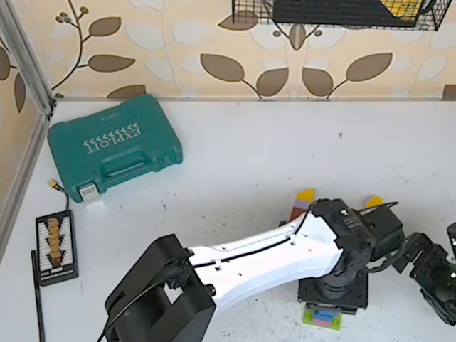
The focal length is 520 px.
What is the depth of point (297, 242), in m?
0.578
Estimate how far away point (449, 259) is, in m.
0.766
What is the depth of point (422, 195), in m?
1.067
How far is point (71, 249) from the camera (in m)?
0.970
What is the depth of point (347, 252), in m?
0.609
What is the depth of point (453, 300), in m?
0.715
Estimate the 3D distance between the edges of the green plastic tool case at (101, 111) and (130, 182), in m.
0.180
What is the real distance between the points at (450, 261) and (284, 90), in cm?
61.0
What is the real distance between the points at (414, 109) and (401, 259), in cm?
54.6
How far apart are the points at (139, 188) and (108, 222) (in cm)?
9.3
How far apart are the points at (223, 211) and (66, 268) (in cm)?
30.6
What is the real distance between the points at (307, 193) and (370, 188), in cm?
13.8
